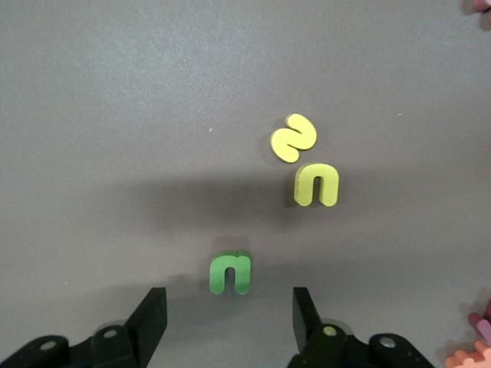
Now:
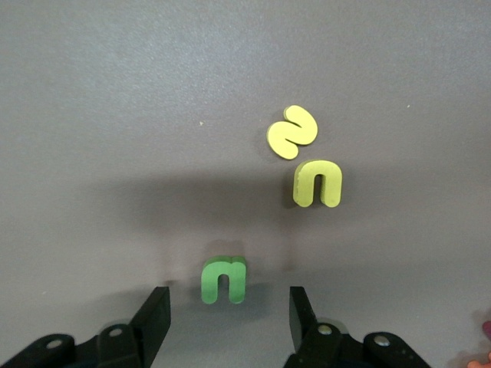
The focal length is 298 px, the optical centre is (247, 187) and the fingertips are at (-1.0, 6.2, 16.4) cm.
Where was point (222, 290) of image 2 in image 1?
[229, 281]
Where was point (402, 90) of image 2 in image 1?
[394, 99]
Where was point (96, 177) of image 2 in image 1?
[114, 178]
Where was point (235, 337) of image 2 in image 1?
[240, 325]
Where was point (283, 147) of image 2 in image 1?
[285, 151]
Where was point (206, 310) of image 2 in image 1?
[214, 300]
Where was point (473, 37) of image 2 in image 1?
[459, 52]
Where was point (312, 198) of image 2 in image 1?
[311, 198]
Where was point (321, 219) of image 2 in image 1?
[320, 217]
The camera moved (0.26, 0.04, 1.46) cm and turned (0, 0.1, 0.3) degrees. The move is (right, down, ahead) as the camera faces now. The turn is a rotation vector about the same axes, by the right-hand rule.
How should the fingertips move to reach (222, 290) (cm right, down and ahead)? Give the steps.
Match in image 1: (229, 281)
Lens distortion: small
Corrected for the turn = (229, 281) rotated by (0, -0.1, -0.3) degrees = (229, 281)
Parallax in y = 281 − 290 = -9 px, too small to triangulate
Depth ≈ 16.3 cm
Right of the camera = (x − centre x) × depth / focal length = (222 − 247) × 16.3 / 298 = -1.4 cm
Down from the camera = (y − centre y) × depth / focal length = (290 − 187) × 16.3 / 298 = 5.6 cm
Offset = (right, down, depth) − fingertips = (-1.4, 5.6, 16.3) − (-1.0, 6.2, 16.4) = (-0.4, -0.6, -0.1) cm
Is that point where the fingertips would close? yes
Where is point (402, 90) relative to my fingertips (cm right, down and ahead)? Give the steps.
Match in image 1: (394, 99)
Lens distortion: small
Corrected for the turn = (394, 99) rotated by (0, -0.1, -0.3) degrees = (393, 98)
Parallax in x = 393 − 402 = -9 px, too small to triangulate
Depth ≈ 15.1 cm
Right of the camera = (x − centre x) × depth / focal length = (402 − 247) × 15.1 / 298 = 7.9 cm
Down from the camera = (y − centre y) × depth / focal length = (90 − 187) × 15.1 / 298 = -4.9 cm
Offset = (right, down, depth) − fingertips = (7.9, -4.9, 15.1) − (-1.0, 6.2, 16.4) = (8.9, -11.1, -1.3) cm
Is that point where the fingertips would close? no
